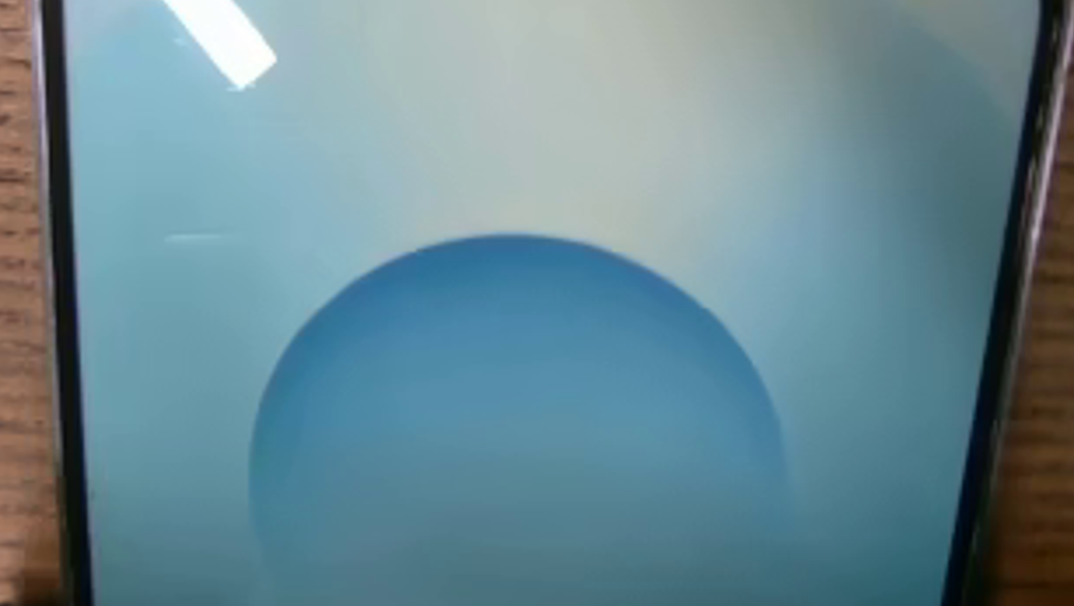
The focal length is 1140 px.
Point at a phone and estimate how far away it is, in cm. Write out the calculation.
Position in the image: (550, 138)
Edge pixels: (57, 359), (1012, 359)
Size in the image = 1012 - 57 = 955 px
Real size: about 7.7 cm
Depth = focal length * real size / size in the image = 1140 * 7.7 / 955 = 9.2 cm
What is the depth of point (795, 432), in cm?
9.1
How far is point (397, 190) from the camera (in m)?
0.085
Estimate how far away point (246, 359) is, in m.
0.090
